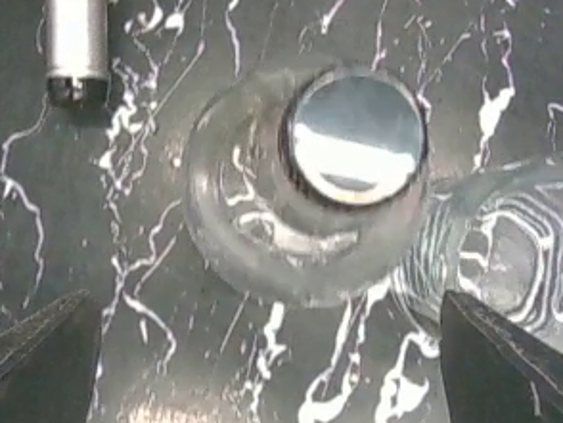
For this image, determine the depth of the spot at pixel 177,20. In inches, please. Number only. 15.5
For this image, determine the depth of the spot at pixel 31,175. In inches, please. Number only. 15.3
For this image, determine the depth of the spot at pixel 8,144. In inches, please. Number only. 15.3
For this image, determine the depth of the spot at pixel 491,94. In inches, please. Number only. 15.8
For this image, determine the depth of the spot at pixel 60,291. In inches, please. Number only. 15.3
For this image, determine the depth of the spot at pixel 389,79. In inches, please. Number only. 5.5
